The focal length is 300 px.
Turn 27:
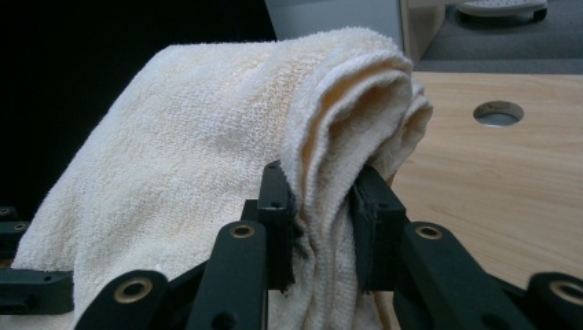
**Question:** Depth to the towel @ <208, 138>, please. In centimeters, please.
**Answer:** 11.4 centimeters

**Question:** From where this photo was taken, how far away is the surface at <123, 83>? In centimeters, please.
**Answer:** 104.1 centimeters

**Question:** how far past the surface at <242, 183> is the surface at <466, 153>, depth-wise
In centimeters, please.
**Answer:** 21.8 centimeters

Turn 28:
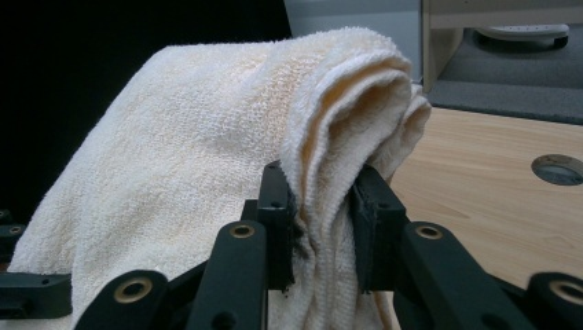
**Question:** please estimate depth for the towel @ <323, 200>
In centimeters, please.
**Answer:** 8.8 centimeters

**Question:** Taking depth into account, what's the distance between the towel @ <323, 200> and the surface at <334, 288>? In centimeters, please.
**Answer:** 2.5 centimeters

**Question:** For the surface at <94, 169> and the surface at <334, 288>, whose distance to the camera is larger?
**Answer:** the surface at <94, 169>

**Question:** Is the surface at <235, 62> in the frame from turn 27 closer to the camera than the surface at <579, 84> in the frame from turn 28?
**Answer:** yes

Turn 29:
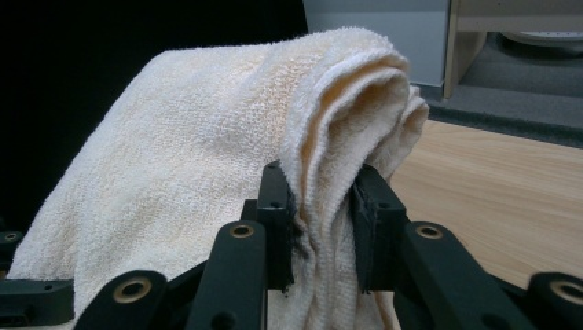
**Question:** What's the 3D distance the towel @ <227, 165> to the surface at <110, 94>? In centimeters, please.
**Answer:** 96.0 centimeters

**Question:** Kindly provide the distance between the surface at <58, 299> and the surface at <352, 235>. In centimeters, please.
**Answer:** 13.7 centimeters

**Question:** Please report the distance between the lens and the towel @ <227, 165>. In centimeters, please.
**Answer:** 11.2 centimeters

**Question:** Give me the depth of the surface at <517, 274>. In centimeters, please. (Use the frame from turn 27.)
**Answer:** 22.8 centimeters

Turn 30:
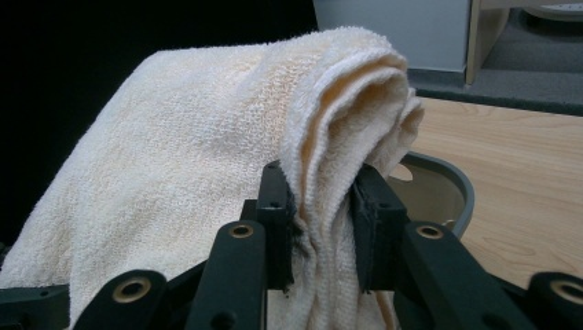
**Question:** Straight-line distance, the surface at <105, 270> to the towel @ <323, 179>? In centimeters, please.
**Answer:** 9.4 centimeters

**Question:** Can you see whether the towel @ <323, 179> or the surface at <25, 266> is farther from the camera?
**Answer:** the surface at <25, 266>

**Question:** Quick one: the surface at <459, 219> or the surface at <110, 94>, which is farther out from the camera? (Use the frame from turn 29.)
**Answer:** the surface at <110, 94>

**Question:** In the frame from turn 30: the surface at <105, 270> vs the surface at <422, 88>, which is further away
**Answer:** the surface at <422, 88>

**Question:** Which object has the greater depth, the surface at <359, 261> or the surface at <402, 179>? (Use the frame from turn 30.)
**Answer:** the surface at <402, 179>

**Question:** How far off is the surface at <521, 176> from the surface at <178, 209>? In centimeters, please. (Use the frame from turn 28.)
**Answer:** 37.9 centimeters

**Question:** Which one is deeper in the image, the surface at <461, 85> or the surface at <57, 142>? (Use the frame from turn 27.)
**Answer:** the surface at <57, 142>

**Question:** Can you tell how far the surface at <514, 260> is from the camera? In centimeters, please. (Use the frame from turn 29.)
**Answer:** 28.4 centimeters

